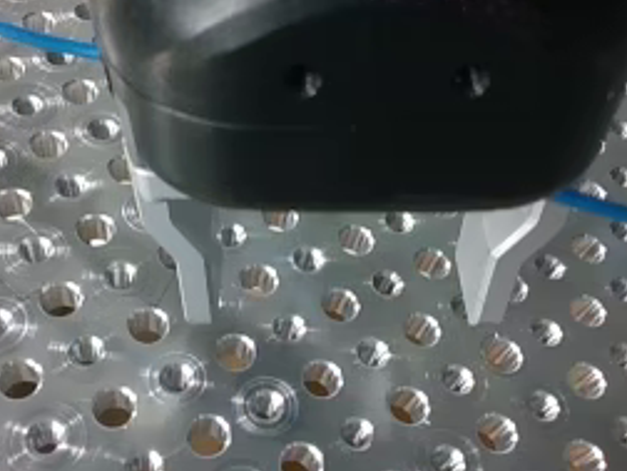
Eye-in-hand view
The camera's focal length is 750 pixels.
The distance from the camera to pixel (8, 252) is 0.169 m.
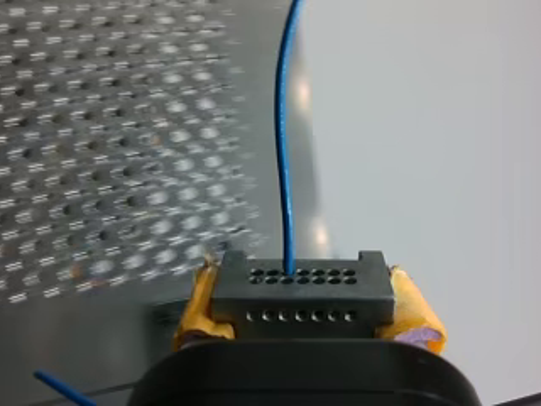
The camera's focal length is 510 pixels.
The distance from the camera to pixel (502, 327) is 0.403 m.
